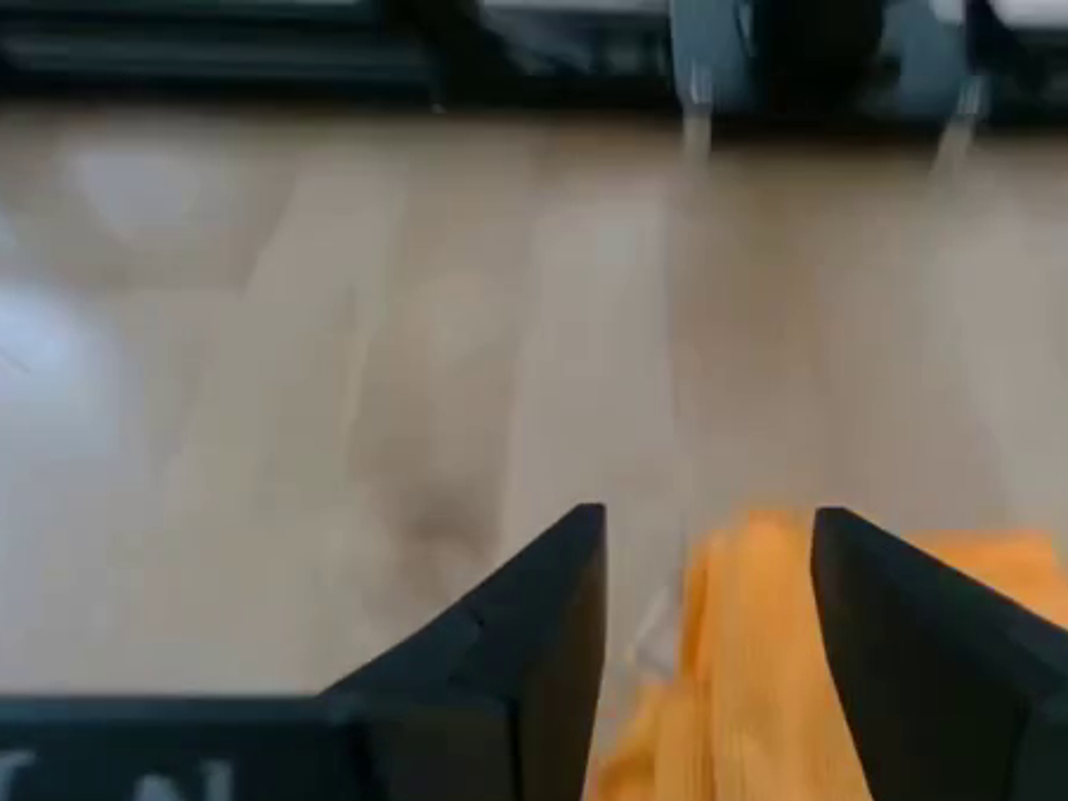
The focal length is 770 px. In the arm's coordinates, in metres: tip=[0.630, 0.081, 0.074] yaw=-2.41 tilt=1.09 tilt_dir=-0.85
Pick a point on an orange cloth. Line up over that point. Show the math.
Orange cloth: at (726, 776)
Where the gripper would land: (681, 718)
Offset right in the picture ≈ 0.007 m
Offset up in the picture ≈ -0.012 m
Picture right, in the arm's axes = (cos(yaw), sin(yaw)) = (cos(-2.41), sin(-2.41)) = (-0.744, -0.668)
Picture up, in the arm's axes = (-sin(yaw), cos(yaw)) = (0.668, -0.744)
Move = offset right × picture right + offset up × picture up = 0.007 × (-0.744, -0.668) + (-0.012) × (0.668, -0.744) = (-0.013, 0.004) m
New position = tip + move = (0.630, 0.081) + (-0.013, 0.004) = (0.617, 0.085) m
Length of the move = √((-0.013)² + 0.004²) = 0.014 m
Lined up before the move (within 0.02 m)? 0.014 < 0.02, so yes
